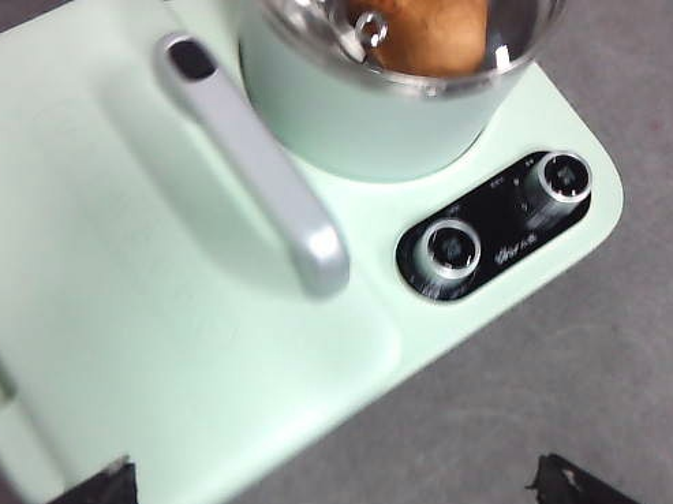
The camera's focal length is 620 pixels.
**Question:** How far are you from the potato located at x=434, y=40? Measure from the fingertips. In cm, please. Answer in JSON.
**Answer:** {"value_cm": 24.1}

